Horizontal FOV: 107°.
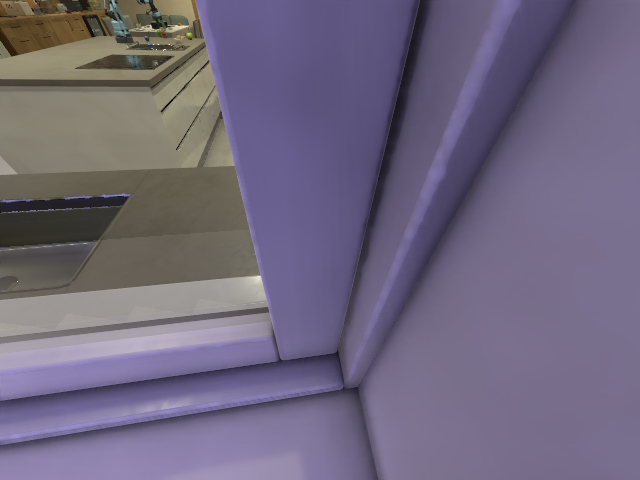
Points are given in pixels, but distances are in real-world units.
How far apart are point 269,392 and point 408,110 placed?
0.850 feet

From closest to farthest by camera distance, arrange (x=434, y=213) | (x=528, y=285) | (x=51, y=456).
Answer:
(x=528, y=285) → (x=434, y=213) → (x=51, y=456)

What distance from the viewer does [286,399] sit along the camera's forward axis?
0.244m

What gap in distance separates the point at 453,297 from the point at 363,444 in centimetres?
21.4

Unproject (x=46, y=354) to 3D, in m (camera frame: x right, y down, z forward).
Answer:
(-0.221, 0.092, 0.192)

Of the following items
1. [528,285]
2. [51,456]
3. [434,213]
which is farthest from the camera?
[51,456]

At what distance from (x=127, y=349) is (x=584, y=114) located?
28.3 centimetres

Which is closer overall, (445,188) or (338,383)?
(445,188)

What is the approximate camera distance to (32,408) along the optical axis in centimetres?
21.8

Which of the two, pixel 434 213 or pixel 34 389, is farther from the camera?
pixel 34 389

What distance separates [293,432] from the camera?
0.225 metres

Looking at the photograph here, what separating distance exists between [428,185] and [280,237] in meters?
0.074

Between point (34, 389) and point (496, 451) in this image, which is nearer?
point (496, 451)

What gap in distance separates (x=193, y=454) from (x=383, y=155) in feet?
0.948

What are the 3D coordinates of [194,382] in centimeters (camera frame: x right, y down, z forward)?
(-12.5, 14.2, 23.7)

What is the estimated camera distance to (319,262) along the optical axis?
5.58 inches

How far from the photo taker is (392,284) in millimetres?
114

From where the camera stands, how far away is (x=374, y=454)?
21.1 cm

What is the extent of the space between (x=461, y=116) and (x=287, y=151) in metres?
0.057

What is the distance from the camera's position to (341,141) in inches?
3.59

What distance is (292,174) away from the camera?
0.098m

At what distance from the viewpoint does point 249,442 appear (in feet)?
0.719

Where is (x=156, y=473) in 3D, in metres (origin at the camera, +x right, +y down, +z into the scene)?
(-0.139, 0.199, 0.203)
